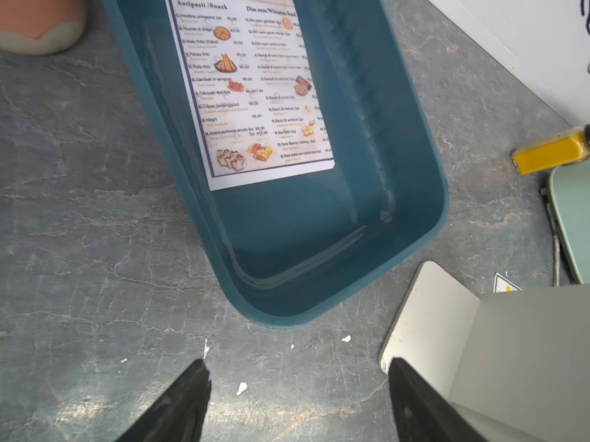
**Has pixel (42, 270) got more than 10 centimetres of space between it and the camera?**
yes

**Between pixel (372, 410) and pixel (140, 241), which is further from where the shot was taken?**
pixel (372, 410)

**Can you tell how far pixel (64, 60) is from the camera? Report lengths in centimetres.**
20.2

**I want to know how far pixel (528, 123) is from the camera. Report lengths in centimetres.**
50.0

